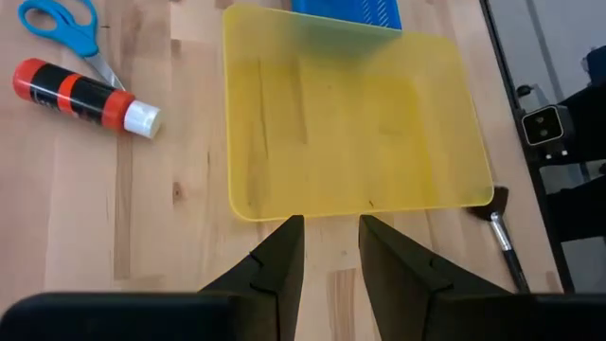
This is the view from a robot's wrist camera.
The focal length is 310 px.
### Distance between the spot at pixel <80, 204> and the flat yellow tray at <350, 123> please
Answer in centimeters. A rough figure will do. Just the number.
26

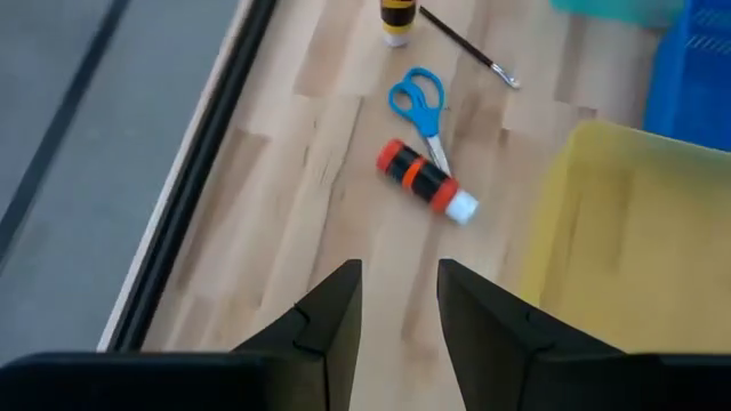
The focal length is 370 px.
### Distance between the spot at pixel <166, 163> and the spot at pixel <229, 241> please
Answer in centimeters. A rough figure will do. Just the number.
117

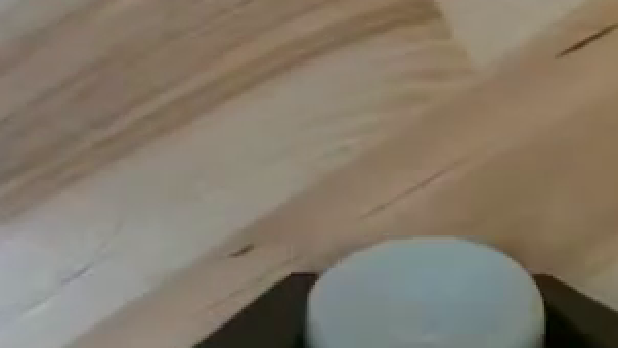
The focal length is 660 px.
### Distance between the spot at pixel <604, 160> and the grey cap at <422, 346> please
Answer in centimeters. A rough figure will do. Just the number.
4

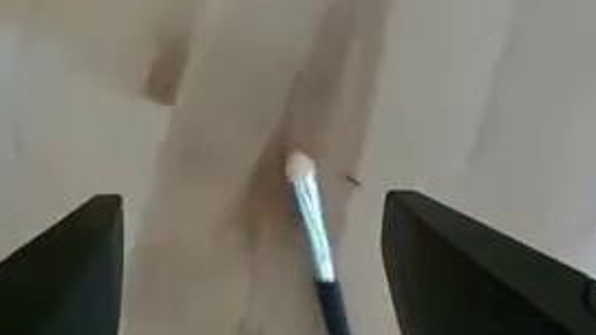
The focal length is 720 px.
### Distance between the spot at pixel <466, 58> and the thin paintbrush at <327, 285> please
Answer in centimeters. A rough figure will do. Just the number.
8

